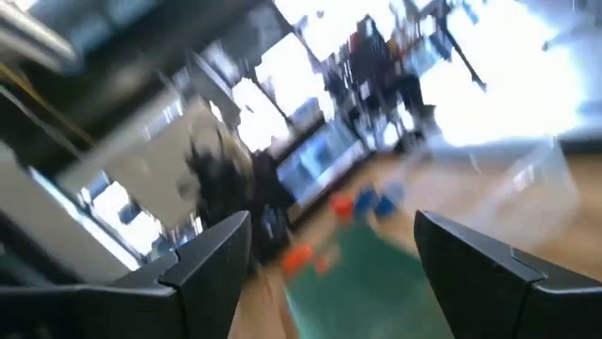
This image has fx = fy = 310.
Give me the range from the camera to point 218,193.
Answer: 66.4 cm
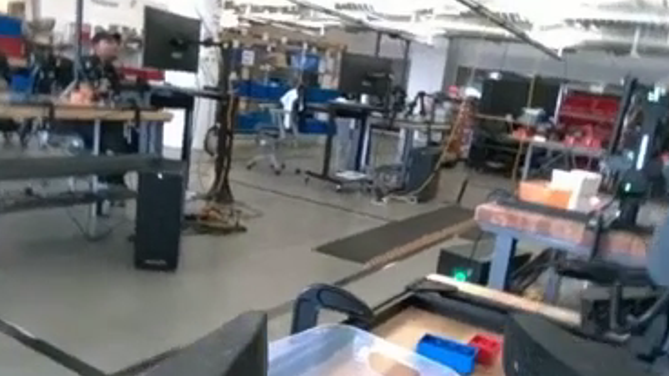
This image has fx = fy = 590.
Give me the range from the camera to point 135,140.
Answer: 397.9 cm
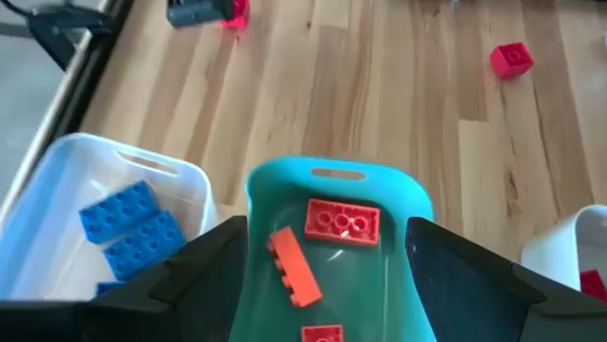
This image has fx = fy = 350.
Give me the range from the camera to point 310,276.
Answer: 28.6 cm
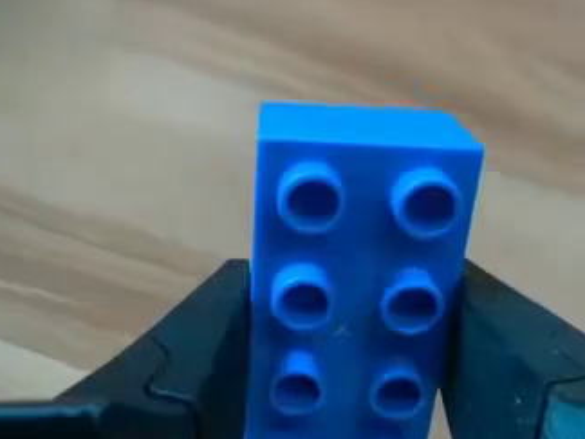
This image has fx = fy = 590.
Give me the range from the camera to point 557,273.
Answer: 16.2 cm
